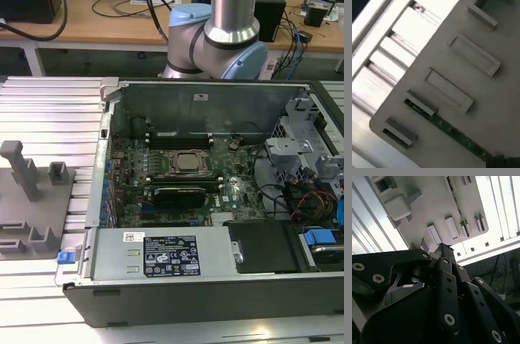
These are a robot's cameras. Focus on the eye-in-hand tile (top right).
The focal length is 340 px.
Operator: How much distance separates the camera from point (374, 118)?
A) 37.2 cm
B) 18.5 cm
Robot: A) 37.2 cm
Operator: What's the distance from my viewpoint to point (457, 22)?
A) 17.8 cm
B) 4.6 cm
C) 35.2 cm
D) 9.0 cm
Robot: C) 35.2 cm
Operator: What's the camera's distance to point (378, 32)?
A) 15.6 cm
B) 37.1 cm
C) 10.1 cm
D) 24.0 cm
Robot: B) 37.1 cm
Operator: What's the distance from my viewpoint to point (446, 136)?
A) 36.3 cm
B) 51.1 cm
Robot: A) 36.3 cm
